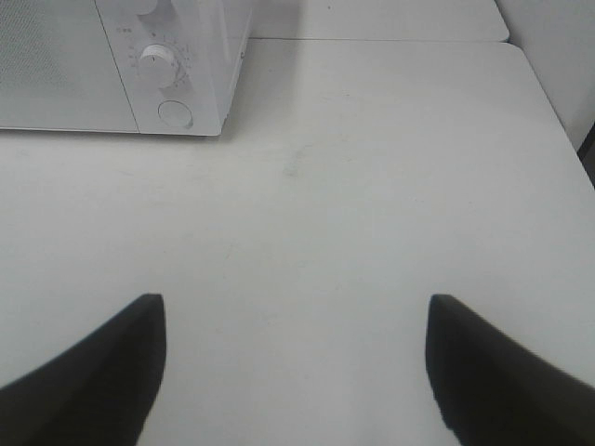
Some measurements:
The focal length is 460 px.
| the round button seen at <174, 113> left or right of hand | left |
